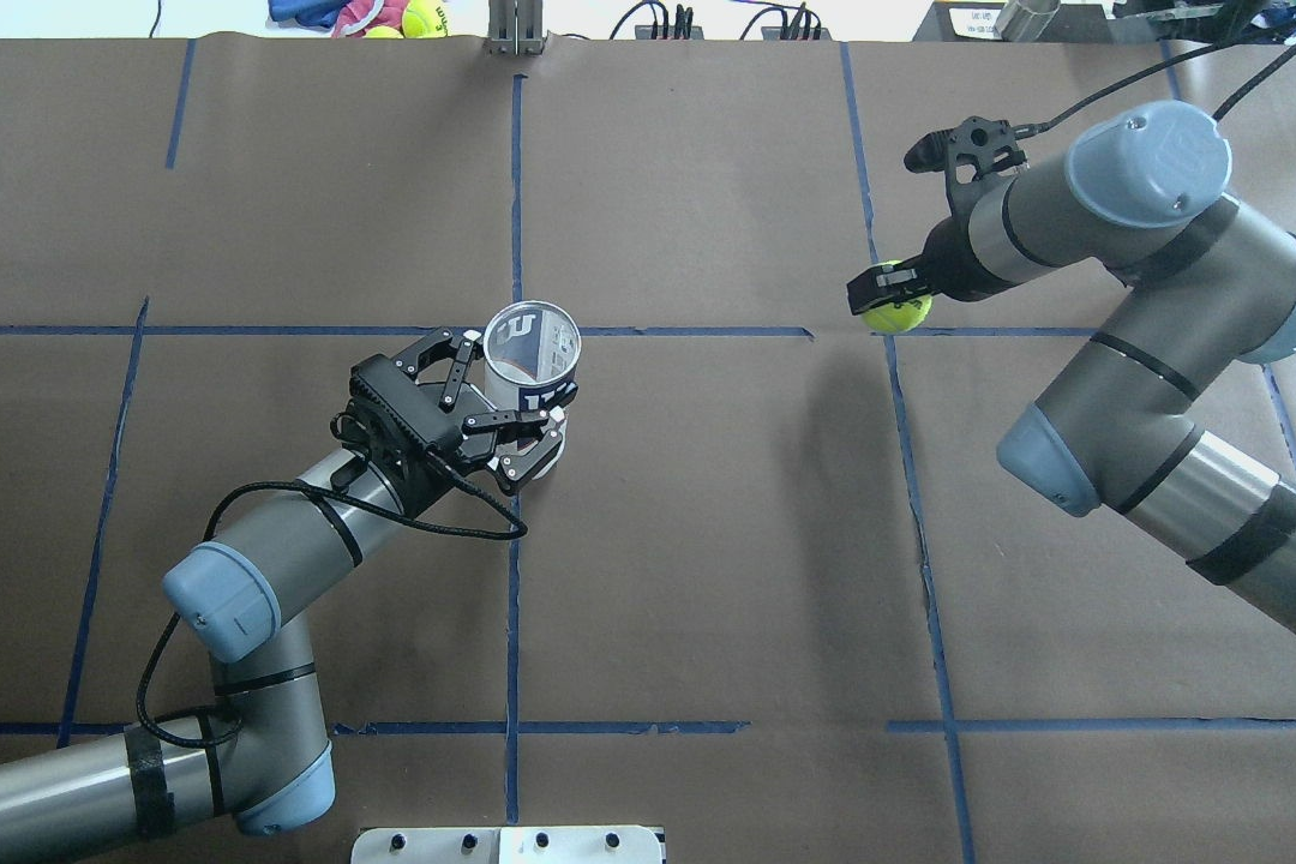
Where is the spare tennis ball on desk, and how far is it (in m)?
(421, 18), 1.111 m
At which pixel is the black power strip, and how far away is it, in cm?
(647, 22), 115.1 cm
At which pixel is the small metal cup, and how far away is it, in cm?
(1017, 16), 107.7 cm
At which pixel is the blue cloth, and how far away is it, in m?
(323, 13), 1.174 m
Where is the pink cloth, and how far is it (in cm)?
(351, 15), 116.8 cm
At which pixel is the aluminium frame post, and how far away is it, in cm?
(515, 27), 99.2 cm
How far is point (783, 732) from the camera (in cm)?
75.9
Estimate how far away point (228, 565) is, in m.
0.528
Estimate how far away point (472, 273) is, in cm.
92.5
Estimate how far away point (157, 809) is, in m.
0.568
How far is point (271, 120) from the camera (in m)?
0.991
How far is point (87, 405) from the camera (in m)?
0.861
